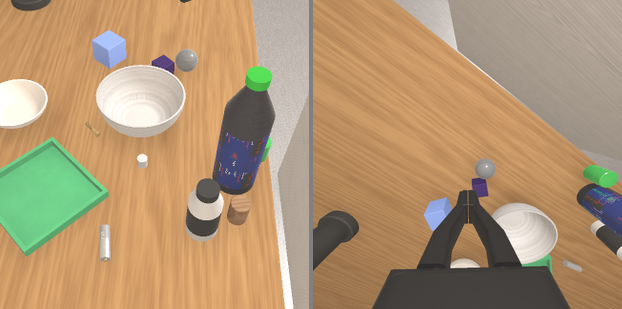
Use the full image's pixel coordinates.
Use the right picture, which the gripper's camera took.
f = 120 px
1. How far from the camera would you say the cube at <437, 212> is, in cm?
25.8 centimeters
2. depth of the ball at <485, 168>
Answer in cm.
23.1 centimeters
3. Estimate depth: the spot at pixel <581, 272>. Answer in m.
0.364 meters
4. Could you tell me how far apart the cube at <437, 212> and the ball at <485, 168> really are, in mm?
139 millimeters
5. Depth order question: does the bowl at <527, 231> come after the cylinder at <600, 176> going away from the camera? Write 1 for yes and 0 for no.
1
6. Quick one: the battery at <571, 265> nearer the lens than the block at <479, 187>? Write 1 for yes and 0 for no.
0
